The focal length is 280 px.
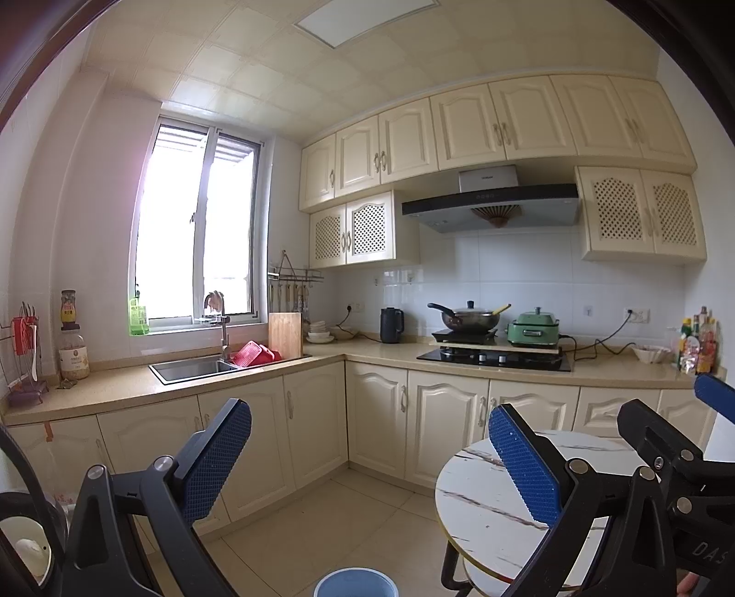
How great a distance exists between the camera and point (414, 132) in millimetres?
1452

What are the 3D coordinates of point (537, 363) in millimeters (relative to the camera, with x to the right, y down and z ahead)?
(763, 189, 1136)

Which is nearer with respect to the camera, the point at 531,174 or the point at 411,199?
the point at 531,174

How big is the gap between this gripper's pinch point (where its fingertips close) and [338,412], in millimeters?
1498

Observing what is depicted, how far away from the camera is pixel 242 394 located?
1.045 meters

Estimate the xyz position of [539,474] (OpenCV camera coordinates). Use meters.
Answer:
(0.059, 0.052, 0.076)

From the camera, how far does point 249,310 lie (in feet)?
5.981

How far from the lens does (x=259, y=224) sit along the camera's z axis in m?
1.830

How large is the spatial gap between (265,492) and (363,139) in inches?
83.58

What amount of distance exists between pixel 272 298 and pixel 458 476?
1641mm

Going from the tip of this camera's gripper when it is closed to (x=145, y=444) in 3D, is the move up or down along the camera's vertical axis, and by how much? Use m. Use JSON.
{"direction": "down", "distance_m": 0.373}

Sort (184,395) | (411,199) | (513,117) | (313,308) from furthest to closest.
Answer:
(313,308)
(411,199)
(513,117)
(184,395)

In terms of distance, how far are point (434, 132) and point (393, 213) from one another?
569 mm

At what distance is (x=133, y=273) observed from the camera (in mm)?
1112

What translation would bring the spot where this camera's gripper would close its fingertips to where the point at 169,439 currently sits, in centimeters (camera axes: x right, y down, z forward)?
(-67.9, 37.2, 63.6)

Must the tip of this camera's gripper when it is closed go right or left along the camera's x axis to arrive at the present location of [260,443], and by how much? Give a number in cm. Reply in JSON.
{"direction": "left", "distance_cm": 45.9}

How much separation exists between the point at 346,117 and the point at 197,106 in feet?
3.518

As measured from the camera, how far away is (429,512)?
1.177m

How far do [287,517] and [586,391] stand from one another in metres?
1.439

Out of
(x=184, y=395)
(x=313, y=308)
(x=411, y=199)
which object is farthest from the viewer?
(x=313, y=308)

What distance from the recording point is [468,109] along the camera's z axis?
1233 mm

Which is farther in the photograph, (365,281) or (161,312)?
(365,281)

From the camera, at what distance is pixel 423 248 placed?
1.912 metres

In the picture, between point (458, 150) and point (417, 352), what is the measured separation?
1.131m

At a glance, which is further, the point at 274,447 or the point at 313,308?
the point at 313,308

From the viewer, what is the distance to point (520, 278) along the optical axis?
1553mm

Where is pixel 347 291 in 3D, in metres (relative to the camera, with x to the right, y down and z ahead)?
(-0.157, -0.231, 2.274)
